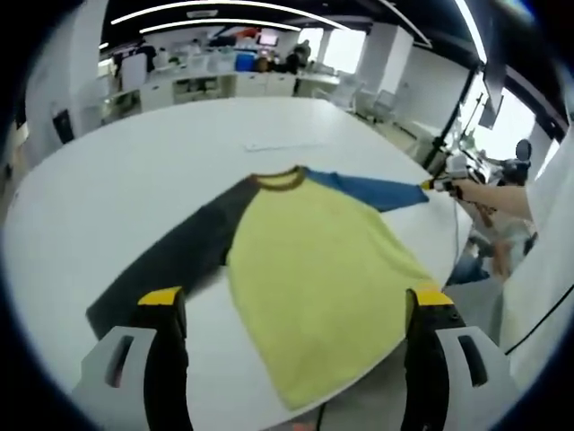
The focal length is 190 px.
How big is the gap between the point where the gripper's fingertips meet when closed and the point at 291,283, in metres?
0.165

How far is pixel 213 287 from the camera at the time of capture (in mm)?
247

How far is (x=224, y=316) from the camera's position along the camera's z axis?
0.727 ft

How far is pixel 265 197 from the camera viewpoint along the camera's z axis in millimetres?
393

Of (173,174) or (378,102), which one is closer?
(173,174)

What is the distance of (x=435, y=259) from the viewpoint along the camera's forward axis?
0.362 meters

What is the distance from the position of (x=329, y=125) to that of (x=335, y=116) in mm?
196

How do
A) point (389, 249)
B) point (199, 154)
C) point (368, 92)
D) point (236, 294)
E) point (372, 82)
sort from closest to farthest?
point (236, 294) → point (389, 249) → point (199, 154) → point (368, 92) → point (372, 82)

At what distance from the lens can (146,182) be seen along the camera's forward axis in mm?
356

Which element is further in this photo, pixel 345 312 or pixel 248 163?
pixel 248 163

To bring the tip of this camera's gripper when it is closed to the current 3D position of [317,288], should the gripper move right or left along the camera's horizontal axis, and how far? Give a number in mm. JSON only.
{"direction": "right", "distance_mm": 39}

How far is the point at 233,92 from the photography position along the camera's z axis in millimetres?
1981

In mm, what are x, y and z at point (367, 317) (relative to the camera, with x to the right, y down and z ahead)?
(116, 171, 253)

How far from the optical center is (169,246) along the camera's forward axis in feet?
0.882

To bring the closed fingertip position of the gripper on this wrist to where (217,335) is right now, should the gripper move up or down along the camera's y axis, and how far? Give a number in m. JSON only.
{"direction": "down", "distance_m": 0.117}

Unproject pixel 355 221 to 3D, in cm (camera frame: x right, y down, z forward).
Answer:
(13.2, 2.3, 39.6)

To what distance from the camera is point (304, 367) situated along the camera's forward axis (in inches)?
7.45

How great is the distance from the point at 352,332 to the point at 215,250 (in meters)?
0.249

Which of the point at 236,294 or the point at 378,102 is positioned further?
the point at 378,102

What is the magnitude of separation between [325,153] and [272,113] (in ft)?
1.187

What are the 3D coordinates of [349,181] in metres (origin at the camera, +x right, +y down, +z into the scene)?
(0.147, -0.077, 0.494)

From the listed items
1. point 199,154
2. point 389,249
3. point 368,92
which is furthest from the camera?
point 368,92

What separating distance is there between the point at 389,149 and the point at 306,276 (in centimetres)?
73.7

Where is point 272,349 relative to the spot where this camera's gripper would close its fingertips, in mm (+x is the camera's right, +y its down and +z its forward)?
(-27, 134, 77)

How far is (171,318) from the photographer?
6.7 centimetres

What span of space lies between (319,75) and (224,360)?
3.843 meters

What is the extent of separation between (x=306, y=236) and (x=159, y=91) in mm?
2299
